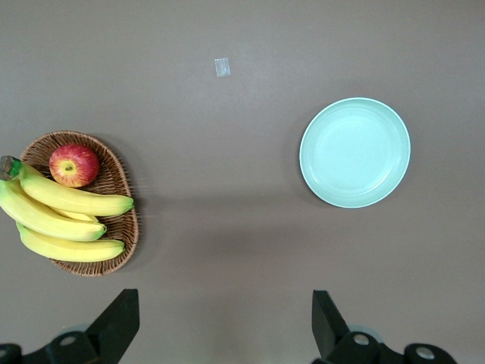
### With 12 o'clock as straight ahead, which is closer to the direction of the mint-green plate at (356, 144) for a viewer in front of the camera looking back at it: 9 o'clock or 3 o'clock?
9 o'clock

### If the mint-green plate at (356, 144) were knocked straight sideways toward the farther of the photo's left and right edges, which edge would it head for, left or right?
left

